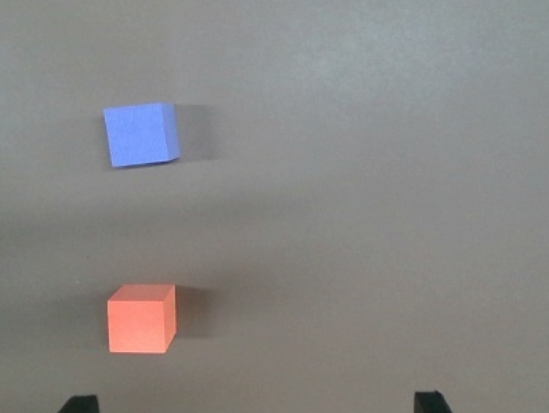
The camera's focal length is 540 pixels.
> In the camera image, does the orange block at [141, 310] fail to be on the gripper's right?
Yes
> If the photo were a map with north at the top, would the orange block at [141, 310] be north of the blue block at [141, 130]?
No
